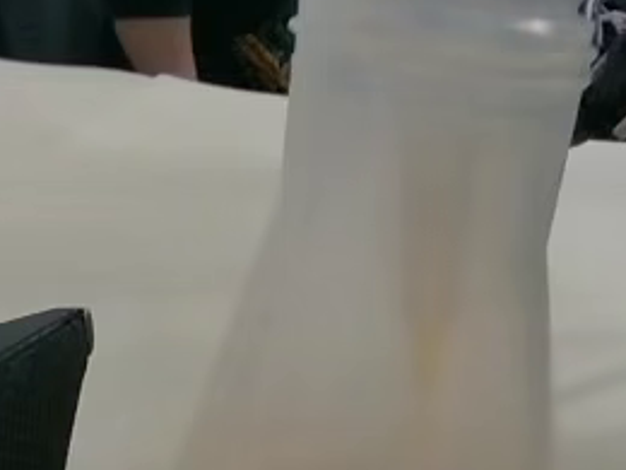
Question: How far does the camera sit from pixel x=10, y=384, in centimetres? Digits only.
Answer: 7.9

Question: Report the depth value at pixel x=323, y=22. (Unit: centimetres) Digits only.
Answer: 13.0

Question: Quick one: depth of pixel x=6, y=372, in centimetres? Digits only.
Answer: 7.9

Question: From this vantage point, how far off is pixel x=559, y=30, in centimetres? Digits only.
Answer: 12.8

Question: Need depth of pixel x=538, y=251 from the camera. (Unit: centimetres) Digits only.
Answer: 15.0

